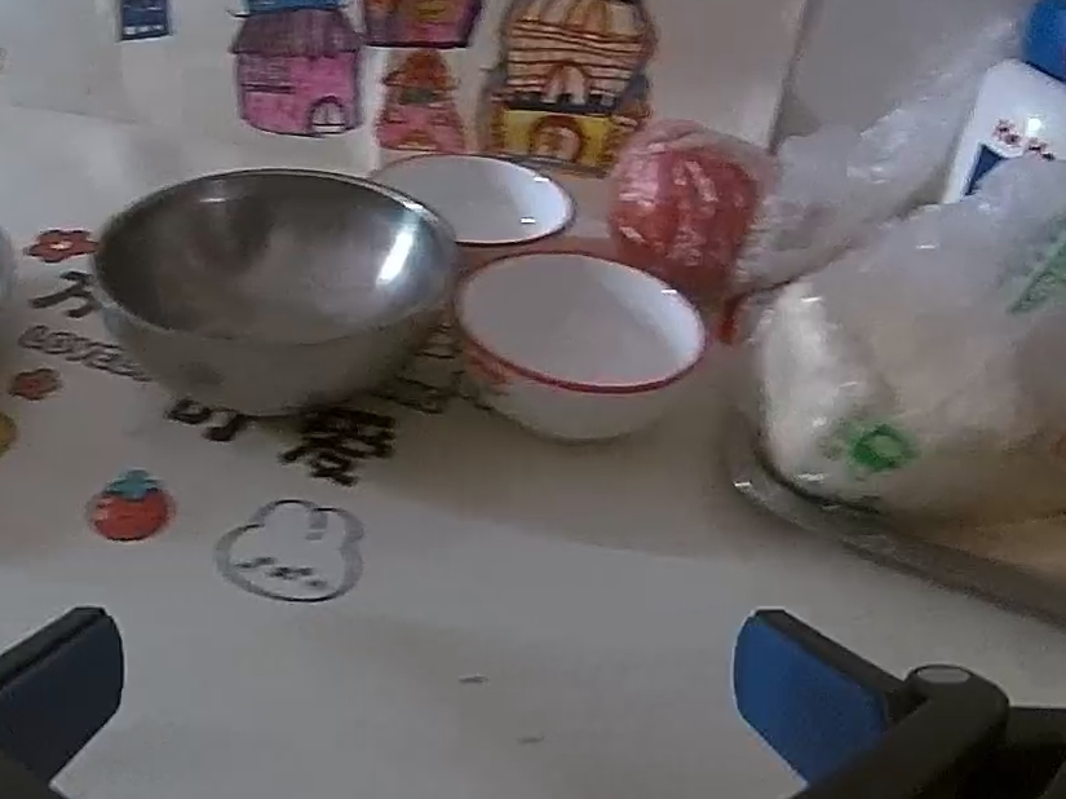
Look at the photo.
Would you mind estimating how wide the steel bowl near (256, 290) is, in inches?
5 inches
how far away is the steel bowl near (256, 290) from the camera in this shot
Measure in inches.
13 inches
